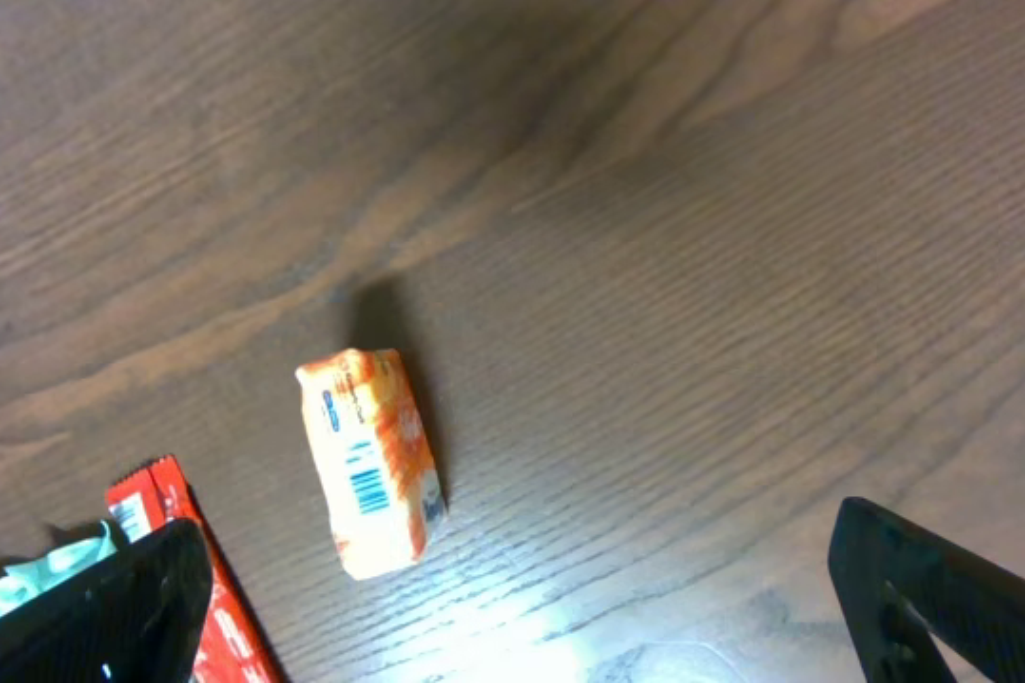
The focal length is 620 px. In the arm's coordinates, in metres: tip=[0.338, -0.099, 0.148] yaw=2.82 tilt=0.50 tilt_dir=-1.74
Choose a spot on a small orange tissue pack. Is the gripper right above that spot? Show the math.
Small orange tissue pack: pixel (373, 461)
Going straight down, the gripper lands at: (538, 448)
Offset right in the image ≈ -0.053 m
Offset up in the image ≈ 0.000 m
Image right, in the arm's axes = (cos(yaw), sin(yaw)) = (cos(2.82), sin(2.82)) = (-0.949, 0.316)
Image up, in the arm's axes = (-sin(yaw), cos(yaw)) = (-0.316, -0.949)
Move = offset right * image right + offset up * image up = -0.053 * (-0.949, 0.316) + 0.000 * (-0.316, -0.949) = (0.050, -0.017) m
Goal = tip + move = (0.338, -0.099) + (0.050, -0.017) = (0.388, -0.116) m
Length of the move = sqrt(0.050^2 + (-0.017)^2) = 0.053 m
Lined up (within 0.02 m)? 0.053 >= 0.02, so no
